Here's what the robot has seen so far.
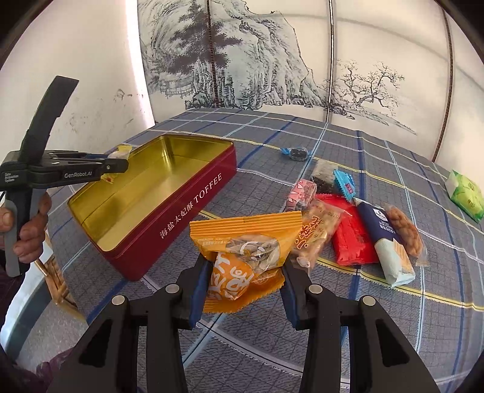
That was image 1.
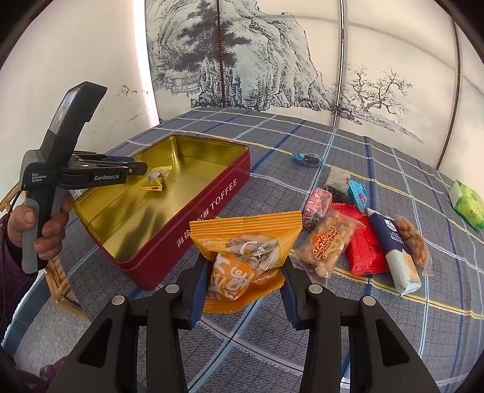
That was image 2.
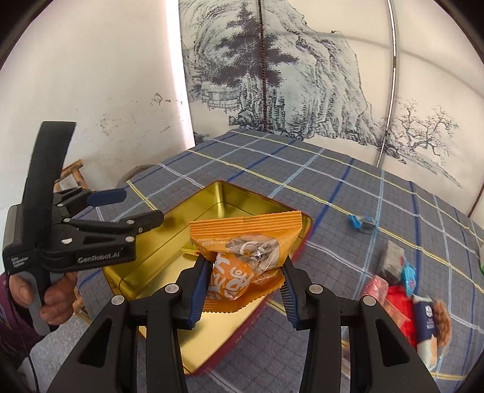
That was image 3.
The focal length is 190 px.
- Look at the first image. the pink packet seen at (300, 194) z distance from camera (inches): 8.1
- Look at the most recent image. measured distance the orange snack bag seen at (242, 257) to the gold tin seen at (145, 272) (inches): 8.1
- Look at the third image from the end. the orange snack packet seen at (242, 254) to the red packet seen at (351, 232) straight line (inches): 5.8
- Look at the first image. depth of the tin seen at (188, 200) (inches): 8.1
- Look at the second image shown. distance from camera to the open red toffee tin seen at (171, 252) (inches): 6.8
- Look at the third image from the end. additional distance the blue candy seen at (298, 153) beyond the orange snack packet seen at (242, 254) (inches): 8.8
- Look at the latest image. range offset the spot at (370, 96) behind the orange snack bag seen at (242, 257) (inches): 13.6
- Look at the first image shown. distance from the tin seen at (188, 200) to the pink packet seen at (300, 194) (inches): 5.0
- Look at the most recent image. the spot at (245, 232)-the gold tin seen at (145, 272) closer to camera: spot at (245, 232)
